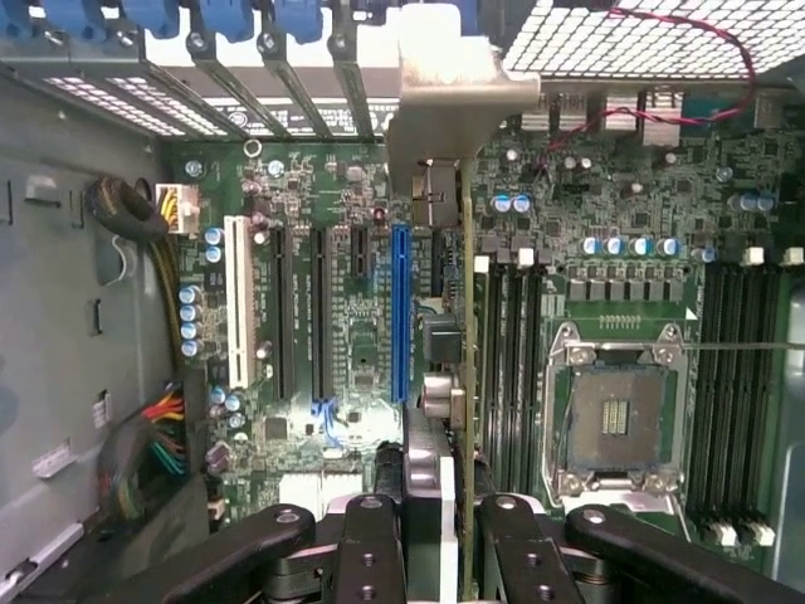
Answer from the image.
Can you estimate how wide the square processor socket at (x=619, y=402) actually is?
Best guess: 49 millimeters.
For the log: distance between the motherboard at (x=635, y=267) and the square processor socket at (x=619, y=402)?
72 millimeters or so.
